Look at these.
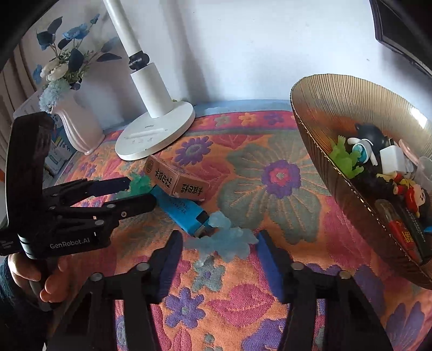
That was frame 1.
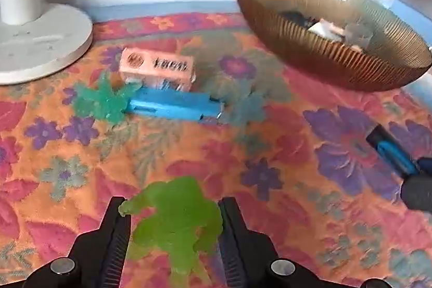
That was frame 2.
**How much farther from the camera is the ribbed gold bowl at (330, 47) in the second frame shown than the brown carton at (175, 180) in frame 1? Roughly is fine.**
121 mm

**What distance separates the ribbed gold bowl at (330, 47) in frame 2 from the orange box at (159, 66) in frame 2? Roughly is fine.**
146 mm

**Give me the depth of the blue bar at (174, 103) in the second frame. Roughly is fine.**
250 mm

